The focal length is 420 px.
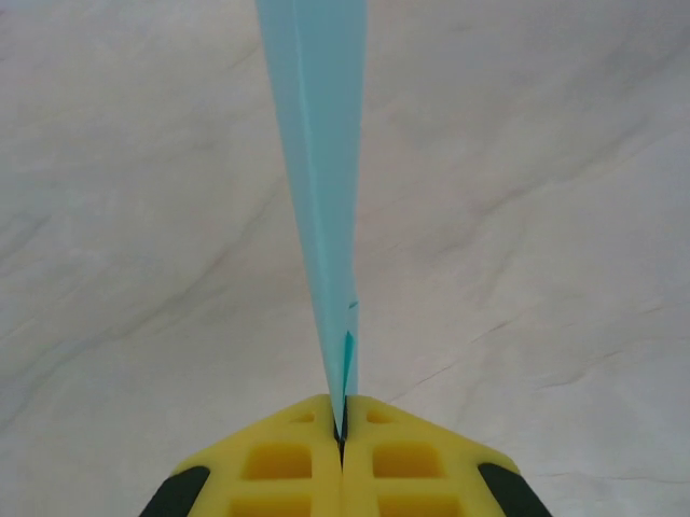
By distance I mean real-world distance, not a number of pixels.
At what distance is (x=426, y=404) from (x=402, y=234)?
11.7cm

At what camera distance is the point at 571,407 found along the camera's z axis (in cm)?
26.0

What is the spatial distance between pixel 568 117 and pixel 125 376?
37.6 cm

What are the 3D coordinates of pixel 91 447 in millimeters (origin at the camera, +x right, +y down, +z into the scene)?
(-165, 125, 278)

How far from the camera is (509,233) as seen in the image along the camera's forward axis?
0.298 m

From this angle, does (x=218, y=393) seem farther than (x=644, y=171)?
No

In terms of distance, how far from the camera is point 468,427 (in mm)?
262

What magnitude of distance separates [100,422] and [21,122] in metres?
0.274

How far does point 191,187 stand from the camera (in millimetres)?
332

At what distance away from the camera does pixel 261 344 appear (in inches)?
11.39

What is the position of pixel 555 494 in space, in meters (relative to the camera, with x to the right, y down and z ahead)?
(0.128, 0.139, 0.247)

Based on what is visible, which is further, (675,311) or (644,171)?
(644,171)

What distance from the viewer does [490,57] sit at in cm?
34.4

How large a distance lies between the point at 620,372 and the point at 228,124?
335 mm

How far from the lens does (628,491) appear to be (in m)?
0.244

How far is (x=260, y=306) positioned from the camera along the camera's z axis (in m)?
0.298

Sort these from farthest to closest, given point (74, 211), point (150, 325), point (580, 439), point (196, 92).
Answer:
point (196, 92) → point (74, 211) → point (150, 325) → point (580, 439)
